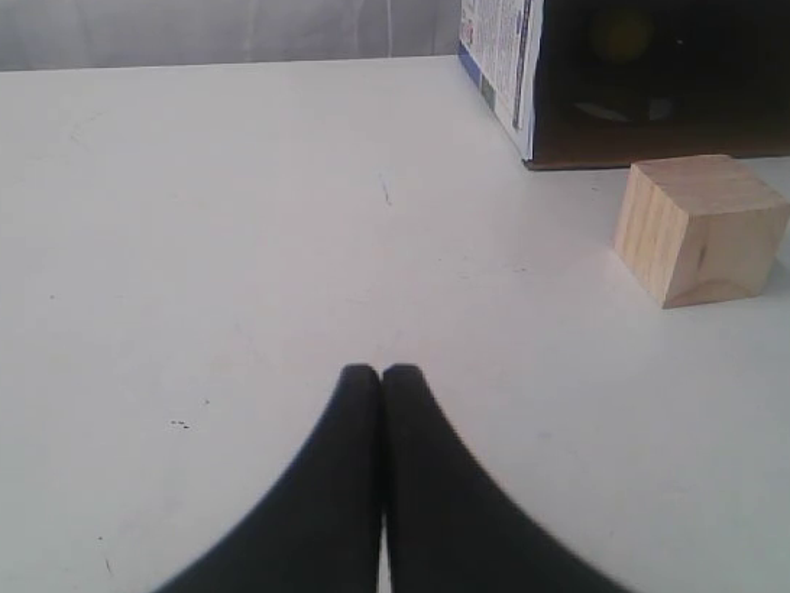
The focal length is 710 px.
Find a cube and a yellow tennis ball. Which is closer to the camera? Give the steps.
Cube: at (701, 226), depth ≈ 35.7 cm
Yellow tennis ball: at (621, 31), depth ≈ 45.2 cm
Compare the depths: 35.7 < 45.2
Answer: cube
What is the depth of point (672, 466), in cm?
29.6
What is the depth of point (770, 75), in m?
0.489
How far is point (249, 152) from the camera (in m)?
0.525
